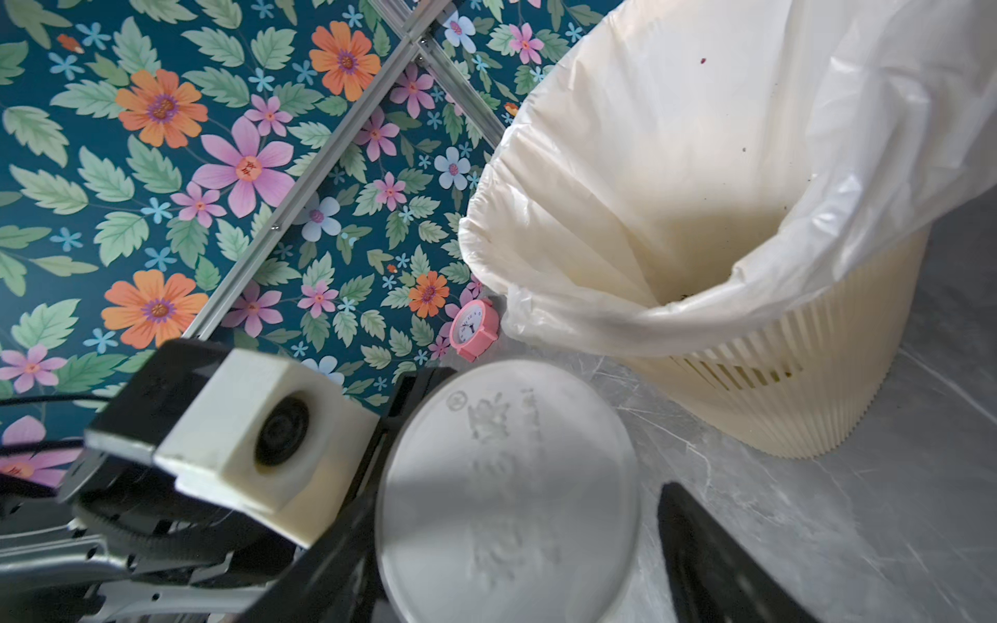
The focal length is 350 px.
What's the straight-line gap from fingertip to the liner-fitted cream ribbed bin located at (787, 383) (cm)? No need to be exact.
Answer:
About 17 cm
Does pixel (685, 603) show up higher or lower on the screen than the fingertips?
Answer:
Lower
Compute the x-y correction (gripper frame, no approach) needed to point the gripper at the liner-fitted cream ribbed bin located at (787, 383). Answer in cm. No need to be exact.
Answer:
Right 14 cm, then down 3 cm
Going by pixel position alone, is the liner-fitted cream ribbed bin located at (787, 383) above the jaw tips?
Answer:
Yes
